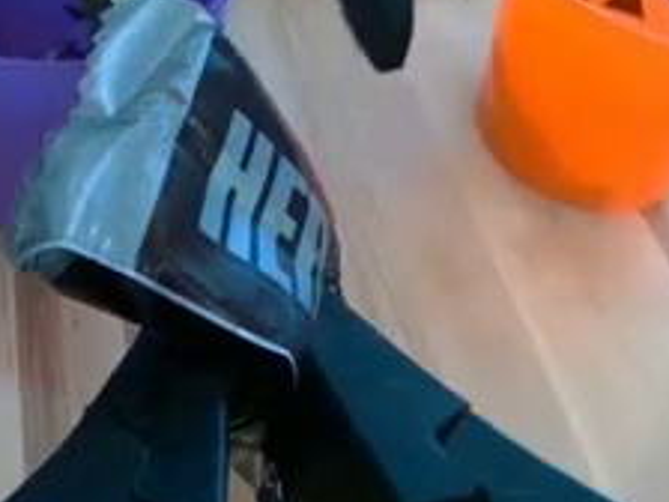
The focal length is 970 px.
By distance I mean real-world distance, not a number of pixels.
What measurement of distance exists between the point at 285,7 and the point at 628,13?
0.19m

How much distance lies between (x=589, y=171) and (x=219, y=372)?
435 millimetres

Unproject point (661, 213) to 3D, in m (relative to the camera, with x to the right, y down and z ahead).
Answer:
(0.162, -0.021, 0.524)

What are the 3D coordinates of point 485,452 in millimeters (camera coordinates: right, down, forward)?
(10, 14, 73)

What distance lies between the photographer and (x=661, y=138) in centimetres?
47.2

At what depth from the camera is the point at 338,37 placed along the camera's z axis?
563mm

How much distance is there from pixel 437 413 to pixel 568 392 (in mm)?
376

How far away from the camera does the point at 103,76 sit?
88 mm

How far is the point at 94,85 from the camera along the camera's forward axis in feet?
0.29

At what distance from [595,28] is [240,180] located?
364mm

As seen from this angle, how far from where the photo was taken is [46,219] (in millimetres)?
79

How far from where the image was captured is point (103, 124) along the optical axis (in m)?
0.09

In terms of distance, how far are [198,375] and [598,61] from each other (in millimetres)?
392

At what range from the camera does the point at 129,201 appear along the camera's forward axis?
0.08 metres

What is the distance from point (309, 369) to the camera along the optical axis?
0.285ft

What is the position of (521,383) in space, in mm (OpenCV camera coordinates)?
(77, 55, 438)

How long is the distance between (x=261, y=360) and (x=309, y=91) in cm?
44.9

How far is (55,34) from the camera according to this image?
473 millimetres
